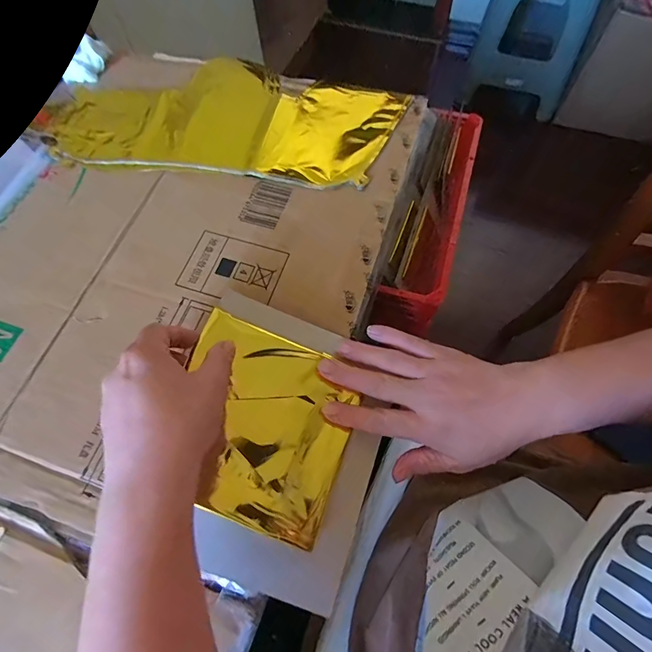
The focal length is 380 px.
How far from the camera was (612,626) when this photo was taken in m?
0.17

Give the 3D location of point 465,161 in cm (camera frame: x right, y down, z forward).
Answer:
(27.7, -32.7, 75.9)

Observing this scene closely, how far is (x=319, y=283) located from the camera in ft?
1.16

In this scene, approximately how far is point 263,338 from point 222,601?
0.18 m

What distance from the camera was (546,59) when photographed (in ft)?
4.80

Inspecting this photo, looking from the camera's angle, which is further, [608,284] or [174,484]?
[608,284]

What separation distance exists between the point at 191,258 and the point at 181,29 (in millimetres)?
884

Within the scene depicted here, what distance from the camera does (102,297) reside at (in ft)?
1.16

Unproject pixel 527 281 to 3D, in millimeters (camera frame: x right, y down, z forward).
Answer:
(695, -154, 1319)

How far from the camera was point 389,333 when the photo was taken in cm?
31.1

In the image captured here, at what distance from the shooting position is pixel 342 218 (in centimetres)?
38.6

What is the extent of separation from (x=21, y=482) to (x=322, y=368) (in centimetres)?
24.4

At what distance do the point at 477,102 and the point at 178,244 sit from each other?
1.82m

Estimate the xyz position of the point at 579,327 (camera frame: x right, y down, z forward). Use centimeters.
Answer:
(55.0, 0.4, 82.9)

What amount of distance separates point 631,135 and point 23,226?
6.966ft

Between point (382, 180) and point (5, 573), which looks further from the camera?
point (382, 180)

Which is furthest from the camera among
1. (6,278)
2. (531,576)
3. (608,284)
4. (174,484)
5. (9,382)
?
(608,284)

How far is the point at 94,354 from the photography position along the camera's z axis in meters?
0.33

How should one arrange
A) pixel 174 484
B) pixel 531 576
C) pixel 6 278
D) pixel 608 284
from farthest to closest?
pixel 608 284 > pixel 6 278 > pixel 531 576 > pixel 174 484

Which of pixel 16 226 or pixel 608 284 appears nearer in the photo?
pixel 16 226

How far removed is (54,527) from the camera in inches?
10.92

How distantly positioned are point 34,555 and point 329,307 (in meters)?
0.28

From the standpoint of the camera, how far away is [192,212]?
38.5cm
